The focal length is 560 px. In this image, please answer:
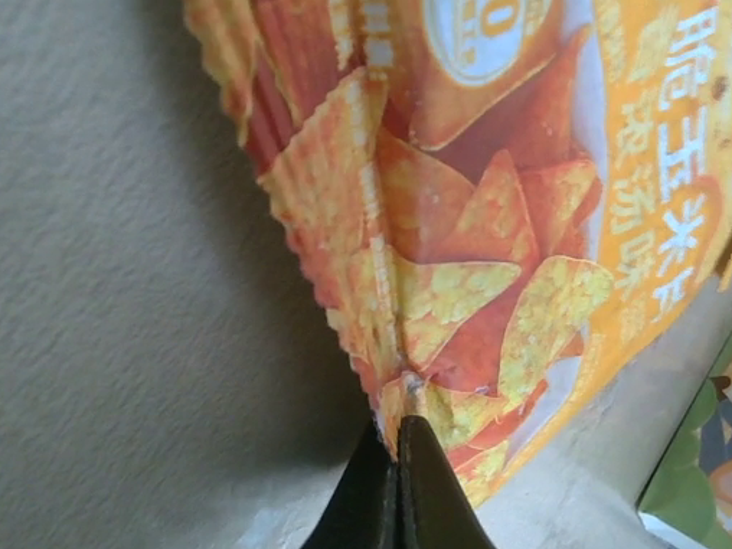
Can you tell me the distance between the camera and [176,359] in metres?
0.07

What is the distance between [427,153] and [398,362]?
31 millimetres

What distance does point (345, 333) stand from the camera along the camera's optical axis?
0.07m

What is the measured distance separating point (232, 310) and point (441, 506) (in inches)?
1.28

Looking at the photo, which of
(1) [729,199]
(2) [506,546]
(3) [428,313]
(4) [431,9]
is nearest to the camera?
(4) [431,9]

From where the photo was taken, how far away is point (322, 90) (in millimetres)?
56

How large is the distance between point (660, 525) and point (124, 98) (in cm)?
39.2

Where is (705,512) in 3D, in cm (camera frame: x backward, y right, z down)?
(-32.0, 19.7, 13.8)

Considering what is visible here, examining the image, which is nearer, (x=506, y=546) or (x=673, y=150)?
(x=673, y=150)

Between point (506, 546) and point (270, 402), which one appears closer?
point (270, 402)

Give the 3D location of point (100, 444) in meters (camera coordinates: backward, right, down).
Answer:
(-0.063, -0.029, 0.018)

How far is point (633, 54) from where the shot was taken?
0.267ft

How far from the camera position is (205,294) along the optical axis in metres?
0.06

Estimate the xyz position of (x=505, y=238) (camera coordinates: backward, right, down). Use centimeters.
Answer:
(-7.8, 1.9, -0.5)

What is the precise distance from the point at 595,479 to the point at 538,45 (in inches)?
8.69

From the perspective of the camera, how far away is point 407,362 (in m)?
0.08

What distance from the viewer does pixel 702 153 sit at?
0.11 m

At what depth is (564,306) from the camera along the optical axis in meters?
0.10

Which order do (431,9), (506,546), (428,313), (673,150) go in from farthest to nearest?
(506,546)
(673,150)
(428,313)
(431,9)

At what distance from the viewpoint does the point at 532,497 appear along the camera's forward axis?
183mm

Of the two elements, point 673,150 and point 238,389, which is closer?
point 238,389

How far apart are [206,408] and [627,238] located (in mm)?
78

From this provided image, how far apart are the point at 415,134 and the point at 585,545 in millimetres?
286
